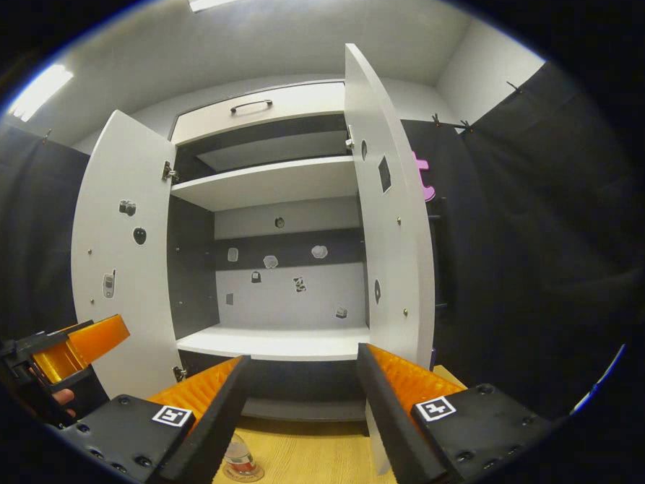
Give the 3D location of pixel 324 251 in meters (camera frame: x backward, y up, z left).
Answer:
(-0.703, -0.031, -0.007)

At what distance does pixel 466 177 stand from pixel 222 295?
1.18 meters

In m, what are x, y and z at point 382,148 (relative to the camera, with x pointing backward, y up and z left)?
(-0.252, 0.128, -0.075)

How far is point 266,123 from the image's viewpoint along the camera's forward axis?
50.0 centimetres

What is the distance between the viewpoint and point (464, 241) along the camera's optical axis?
2.819ft

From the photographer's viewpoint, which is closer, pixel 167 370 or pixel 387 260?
pixel 387 260

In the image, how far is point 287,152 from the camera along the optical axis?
679mm

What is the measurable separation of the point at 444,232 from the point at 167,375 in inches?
43.20

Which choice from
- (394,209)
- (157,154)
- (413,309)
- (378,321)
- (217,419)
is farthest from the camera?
(157,154)

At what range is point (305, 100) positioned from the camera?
1.613ft

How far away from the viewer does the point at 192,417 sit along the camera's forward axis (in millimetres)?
54

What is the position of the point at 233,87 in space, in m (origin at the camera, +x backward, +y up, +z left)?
(-1.493, 1.581, 0.719)

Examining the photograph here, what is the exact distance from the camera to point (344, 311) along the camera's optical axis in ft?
2.20

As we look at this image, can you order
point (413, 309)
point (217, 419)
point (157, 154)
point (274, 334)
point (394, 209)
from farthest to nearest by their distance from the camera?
point (274, 334), point (157, 154), point (394, 209), point (413, 309), point (217, 419)

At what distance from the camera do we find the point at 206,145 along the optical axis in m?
0.55

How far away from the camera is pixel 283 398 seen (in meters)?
0.54

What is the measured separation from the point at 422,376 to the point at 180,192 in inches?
25.17

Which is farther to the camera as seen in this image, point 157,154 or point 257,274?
point 257,274

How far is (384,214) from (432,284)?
13.3cm

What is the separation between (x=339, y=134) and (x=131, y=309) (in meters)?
0.72

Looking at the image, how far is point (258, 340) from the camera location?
529mm

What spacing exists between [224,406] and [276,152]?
2.408ft

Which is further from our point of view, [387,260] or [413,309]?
[387,260]
